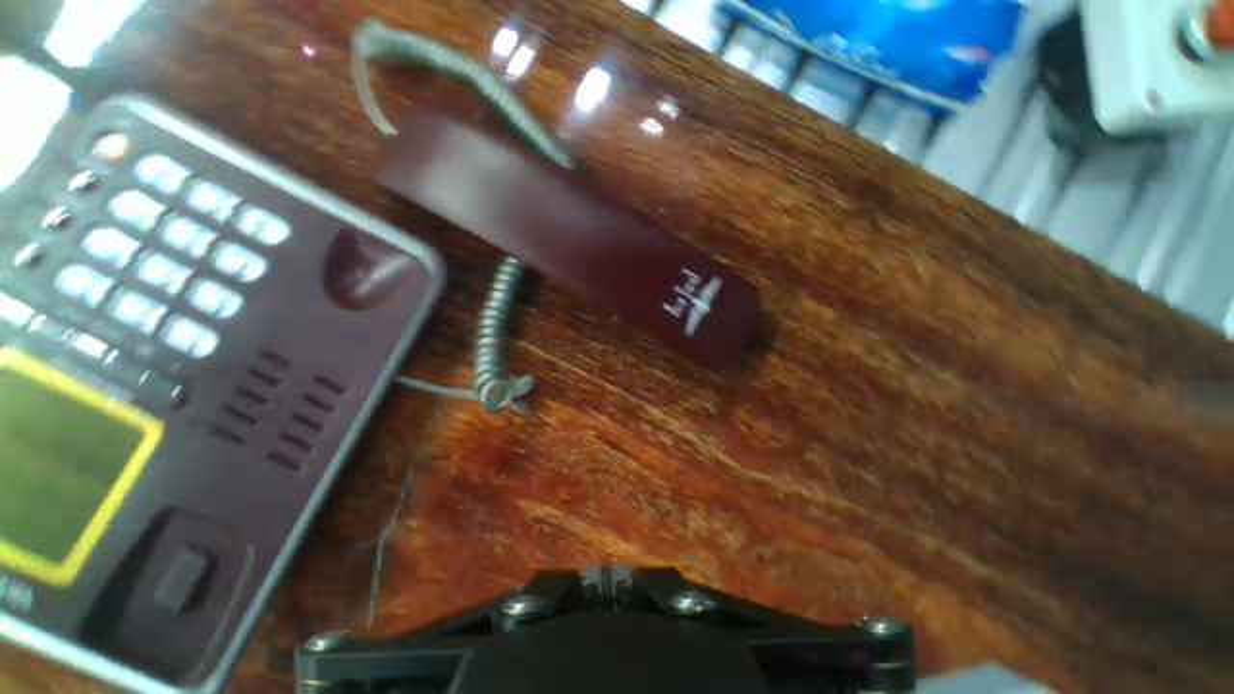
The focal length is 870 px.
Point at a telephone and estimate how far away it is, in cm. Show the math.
Position in the image: (174, 367)
Opposite edges: (11, 640), (264, 161)
Span in pixels = sqrt((264 - 11)**2 + (640 - 161)**2) = 542 px
Physical span ~ 21.1 cm
Distance from the camera = focal length * physical span / span in pixels = 870 * 21.1 / 542 = 33.9 cm
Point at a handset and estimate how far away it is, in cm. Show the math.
Position in the image: (577, 243)
Opposite edges: (551, 276), (600, 189)
Span in pixels = sqrt((600 - 551)**2 + (276 - 189)**2) = 100 px
Physical span ~ 4.6 cm
Distance from the camera = focal length * physical span / span in pixels = 870 * 4.6 / 100 = 40.0 cm
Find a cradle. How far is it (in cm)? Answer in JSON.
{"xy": [290, 417], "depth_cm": 36.2}
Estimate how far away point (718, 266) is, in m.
0.402
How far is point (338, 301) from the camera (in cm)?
37.4
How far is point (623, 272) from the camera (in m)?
0.395
